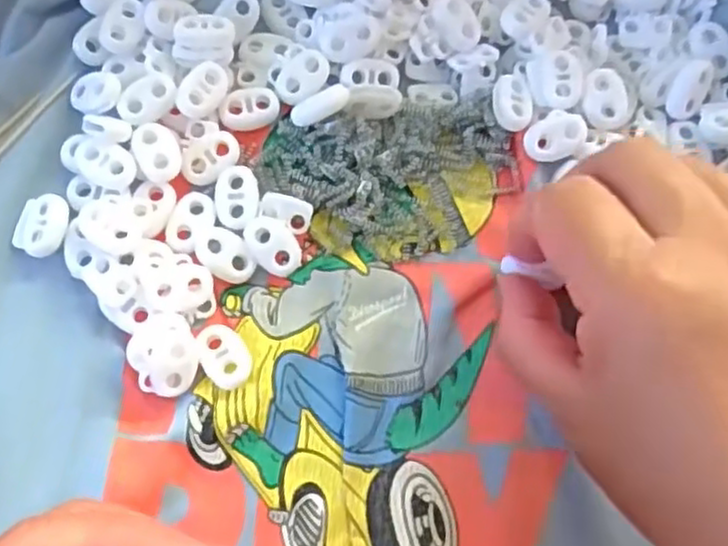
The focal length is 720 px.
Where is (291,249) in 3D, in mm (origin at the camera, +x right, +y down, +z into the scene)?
(-25, -8, 246)

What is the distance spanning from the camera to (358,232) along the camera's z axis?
0.838 ft

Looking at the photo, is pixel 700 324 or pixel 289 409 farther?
pixel 289 409

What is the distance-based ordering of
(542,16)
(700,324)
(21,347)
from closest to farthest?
(700,324) < (21,347) < (542,16)

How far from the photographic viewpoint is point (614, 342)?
0.189m

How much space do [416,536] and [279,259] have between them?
0.098 m

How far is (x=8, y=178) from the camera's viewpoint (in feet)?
0.789

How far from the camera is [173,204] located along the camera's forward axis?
0.245 m

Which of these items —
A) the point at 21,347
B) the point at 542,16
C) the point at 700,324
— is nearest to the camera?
the point at 700,324

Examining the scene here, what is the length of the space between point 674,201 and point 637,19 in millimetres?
122

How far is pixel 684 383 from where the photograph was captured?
0.598ft

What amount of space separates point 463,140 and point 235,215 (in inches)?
3.52

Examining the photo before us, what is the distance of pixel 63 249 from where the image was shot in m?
0.233

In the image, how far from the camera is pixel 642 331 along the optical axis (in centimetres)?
18.6

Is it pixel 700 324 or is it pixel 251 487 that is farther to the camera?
pixel 251 487

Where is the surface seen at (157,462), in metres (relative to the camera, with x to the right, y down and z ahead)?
(-0.065, 0.060, 0.222)

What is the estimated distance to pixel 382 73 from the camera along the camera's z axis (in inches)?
10.62

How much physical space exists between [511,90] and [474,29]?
0.028m

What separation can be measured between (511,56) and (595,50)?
0.104 feet

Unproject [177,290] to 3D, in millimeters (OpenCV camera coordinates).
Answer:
(-62, 6, 232)

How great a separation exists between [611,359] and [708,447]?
0.091 feet

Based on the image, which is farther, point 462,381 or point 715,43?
point 715,43

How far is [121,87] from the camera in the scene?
0.245 meters
